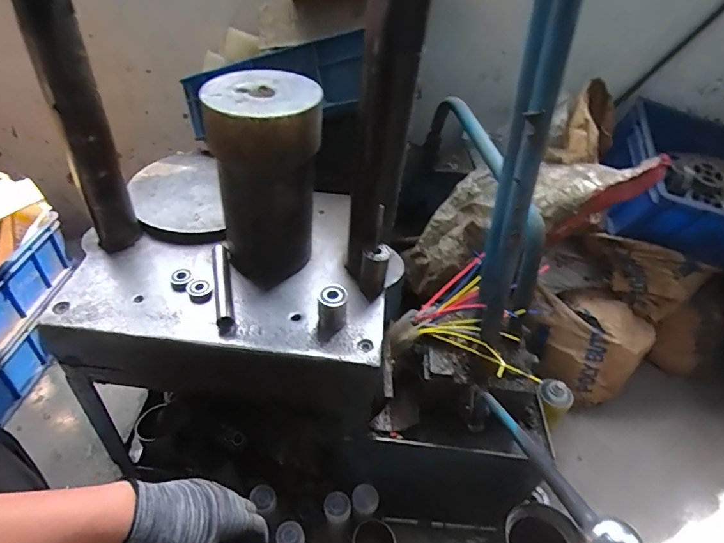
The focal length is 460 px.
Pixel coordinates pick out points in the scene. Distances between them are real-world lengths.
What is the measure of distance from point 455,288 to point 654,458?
25.29 inches

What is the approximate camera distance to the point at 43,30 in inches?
19.07

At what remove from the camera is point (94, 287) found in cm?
62.9

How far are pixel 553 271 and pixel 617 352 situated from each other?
21.3 centimetres

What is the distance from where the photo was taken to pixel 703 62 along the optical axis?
3.424 feet

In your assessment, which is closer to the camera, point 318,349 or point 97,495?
point 97,495

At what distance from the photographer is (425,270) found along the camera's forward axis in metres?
0.825

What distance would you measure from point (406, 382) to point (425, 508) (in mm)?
274

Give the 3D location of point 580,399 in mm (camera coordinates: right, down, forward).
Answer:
(472, 279, 1044)

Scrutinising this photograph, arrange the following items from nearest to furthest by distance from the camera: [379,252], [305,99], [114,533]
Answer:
[114,533]
[305,99]
[379,252]

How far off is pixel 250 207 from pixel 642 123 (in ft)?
2.835

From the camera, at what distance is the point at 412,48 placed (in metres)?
0.494

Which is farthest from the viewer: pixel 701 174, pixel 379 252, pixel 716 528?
pixel 701 174

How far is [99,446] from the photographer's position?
0.891 metres

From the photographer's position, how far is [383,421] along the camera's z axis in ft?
2.350

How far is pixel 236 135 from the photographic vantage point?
51.7 cm

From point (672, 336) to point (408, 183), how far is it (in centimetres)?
71.1

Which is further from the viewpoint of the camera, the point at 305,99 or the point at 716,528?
the point at 716,528

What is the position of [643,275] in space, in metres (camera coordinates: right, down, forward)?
(0.589, 0.007, 1.020)

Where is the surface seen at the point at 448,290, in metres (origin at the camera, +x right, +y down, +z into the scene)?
(0.137, 0.030, 0.750)

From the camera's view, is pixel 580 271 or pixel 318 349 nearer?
pixel 318 349

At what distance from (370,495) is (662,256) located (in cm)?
78.0

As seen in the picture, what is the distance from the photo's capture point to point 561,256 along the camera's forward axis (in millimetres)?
1107
